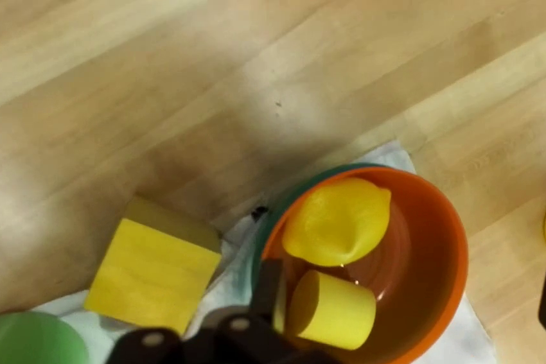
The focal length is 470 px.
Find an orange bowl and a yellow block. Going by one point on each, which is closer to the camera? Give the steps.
Orange bowl: pixel (433, 276), depth ~ 29.7 cm
Yellow block: pixel (154, 276), depth ~ 23.5 cm
Comparison: 23.5 < 29.7
Closer: yellow block
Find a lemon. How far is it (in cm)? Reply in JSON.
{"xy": [341, 221], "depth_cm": 24.4}
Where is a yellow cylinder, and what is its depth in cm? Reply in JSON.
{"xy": [336, 311], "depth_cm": 26.0}
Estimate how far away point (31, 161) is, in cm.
25.2
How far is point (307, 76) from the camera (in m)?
0.28
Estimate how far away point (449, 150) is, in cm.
32.0
